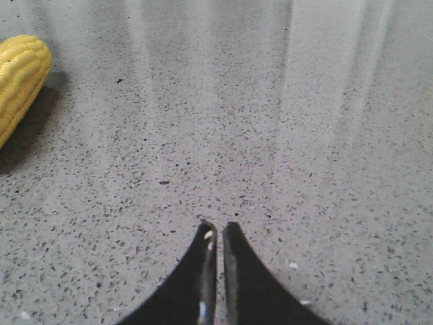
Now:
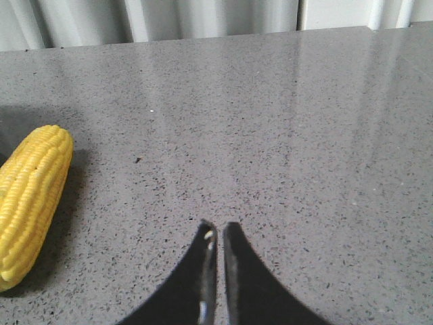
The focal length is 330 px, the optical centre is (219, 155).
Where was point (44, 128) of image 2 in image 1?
[21, 36]
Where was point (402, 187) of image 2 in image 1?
[389, 105]
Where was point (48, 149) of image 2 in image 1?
[24, 50]
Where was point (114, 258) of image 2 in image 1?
[88, 152]
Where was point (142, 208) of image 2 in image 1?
[121, 115]
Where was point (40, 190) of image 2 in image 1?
[13, 79]
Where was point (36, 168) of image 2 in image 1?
[9, 60]
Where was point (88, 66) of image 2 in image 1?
[74, 12]
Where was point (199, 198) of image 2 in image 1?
[182, 109]
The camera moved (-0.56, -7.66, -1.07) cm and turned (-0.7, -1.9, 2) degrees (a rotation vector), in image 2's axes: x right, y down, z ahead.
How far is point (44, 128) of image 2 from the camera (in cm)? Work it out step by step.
Match in image 1: (21, 36)
Lens distortion: small
With the camera's turn undone = (21, 36) rotated by (0.7, 1.9, -2) degrees = (31, 40)
Shift in y = 40 - 128 = -88 px
Pixels from centre = 40 - 155 = -115 px
Depth = (focal length * move down - pixels from centre * move ahead) / shift = (330 * (-7.66) - (-115) * (-1.07)) / (-88) = (-2527.8 - 123.05) / (-88) = -2650.85 / (-88) = 30.1 cm
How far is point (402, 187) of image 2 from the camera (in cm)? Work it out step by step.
Match in image 1: (389, 105)
Lens distortion: small
With the camera's turn undone = (389, 105) rotated by (0.7, 1.9, -2) degrees = (401, 94)
Shift in y = 94 - 187 = -93 px
Pixels from centre = 94 - 155 = -61 px
Depth = (focal length * move down - pixels from centre * move ahead) / shift = (330 * (-7.66) - (-61) * (-1.07)) / (-93) = (-2527.8 - 65.27) / (-93) = -2593.07 / (-93) = 27.9 cm
